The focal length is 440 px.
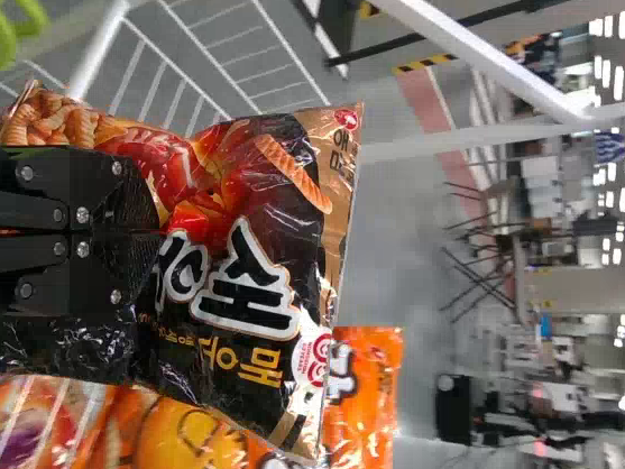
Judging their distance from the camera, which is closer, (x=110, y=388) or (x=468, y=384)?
(x=110, y=388)

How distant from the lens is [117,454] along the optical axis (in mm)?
285

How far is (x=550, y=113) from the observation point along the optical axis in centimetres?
37.2

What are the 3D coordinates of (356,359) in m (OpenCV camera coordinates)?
(0.034, 0.099, 0.350)

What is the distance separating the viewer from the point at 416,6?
0.309 meters

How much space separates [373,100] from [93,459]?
10.560 ft

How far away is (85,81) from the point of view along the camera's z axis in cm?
31.6

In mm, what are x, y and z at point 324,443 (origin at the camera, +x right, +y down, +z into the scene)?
(9, 150, 315)

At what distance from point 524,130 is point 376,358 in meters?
0.241

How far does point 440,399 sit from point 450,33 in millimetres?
3981

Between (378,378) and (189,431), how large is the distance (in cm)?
14.9

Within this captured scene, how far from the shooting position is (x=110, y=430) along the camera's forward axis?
29.4cm

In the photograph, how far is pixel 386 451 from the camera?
1.114 feet

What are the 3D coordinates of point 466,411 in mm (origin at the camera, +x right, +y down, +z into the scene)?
(1295, 1495, 3738)

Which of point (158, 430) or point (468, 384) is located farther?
point (468, 384)

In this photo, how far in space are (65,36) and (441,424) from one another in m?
4.058

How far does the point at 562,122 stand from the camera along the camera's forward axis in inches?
14.94

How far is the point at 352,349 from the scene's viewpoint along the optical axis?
14.01 inches

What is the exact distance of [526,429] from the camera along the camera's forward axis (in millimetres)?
3792

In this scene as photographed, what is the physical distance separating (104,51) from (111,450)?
0.286m
